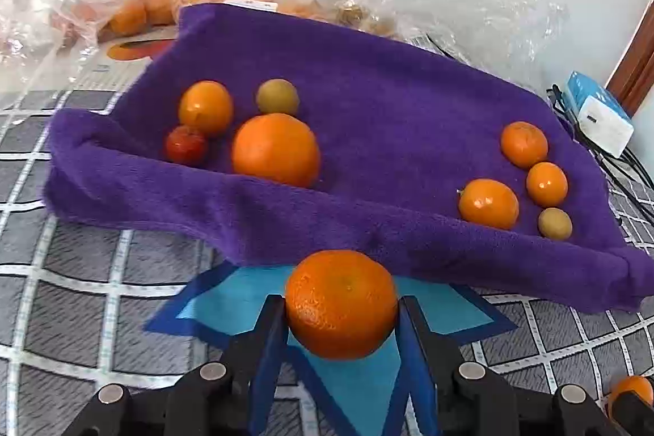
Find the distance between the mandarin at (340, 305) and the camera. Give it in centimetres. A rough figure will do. ~11 cm
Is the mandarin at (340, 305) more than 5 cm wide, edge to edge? Nope
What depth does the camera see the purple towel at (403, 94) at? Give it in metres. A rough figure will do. ~0.28 m
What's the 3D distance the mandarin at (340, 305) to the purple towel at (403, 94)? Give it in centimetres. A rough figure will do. ~23 cm
